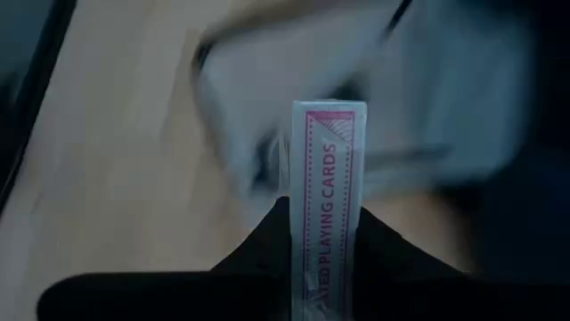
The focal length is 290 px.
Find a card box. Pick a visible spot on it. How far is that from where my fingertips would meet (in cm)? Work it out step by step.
Where the fingertips would meet: at (316, 210), depth ~ 10.9 cm
Card box: at (324, 193), depth ~ 7.7 cm
Ahead = object depth - fingertip depth = 7.7 - 10.9 = -3.2 cm
Right of the fingertips ~ -0.1 cm
Down from the fingertips ~ -1.0 cm
Straight-line distance = sqrt(ahead**2 + right**2 + down**2) = sqrt((-3.2)**2 + (-0.1)**2 + (-1.0)**2) = 3.4 cm
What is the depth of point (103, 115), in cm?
30.7
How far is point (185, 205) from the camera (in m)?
0.31
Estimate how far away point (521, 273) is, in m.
0.31
